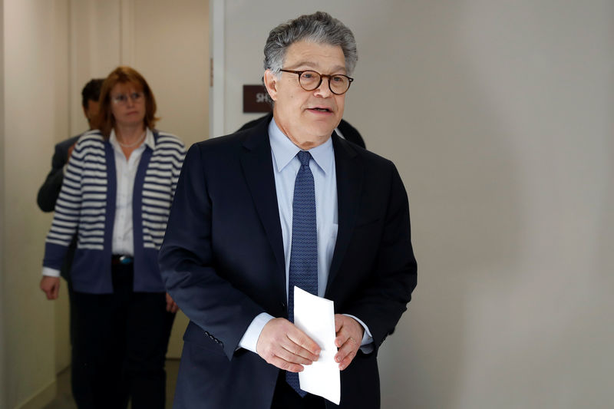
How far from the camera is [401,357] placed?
287cm

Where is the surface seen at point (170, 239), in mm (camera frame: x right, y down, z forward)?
(-345, 90, 1586)

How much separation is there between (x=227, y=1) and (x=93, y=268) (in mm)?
1384

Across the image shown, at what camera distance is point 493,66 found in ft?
8.91

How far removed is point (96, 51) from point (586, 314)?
376 centimetres

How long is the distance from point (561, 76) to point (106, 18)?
3347 millimetres

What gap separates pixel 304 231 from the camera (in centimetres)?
160

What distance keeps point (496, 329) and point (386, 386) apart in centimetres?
57

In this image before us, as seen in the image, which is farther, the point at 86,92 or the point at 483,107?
the point at 86,92

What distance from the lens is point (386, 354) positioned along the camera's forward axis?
2881 mm

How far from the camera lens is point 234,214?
5.22 ft

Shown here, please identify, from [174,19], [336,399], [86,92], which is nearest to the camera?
[336,399]

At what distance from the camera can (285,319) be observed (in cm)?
146

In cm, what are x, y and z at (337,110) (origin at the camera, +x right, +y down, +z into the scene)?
(8, -24, 160)

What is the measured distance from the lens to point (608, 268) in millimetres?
2639

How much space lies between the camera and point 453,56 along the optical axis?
2750 millimetres

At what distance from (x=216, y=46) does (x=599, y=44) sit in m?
1.65

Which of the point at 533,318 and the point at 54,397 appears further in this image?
the point at 54,397

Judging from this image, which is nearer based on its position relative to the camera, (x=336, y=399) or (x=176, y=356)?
(x=336, y=399)

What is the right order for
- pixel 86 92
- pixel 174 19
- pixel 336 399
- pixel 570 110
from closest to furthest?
pixel 336 399, pixel 570 110, pixel 86 92, pixel 174 19

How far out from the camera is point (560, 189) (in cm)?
268

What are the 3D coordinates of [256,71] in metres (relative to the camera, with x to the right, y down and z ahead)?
(-0.23, -0.60, 2.83)

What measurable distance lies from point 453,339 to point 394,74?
121 centimetres
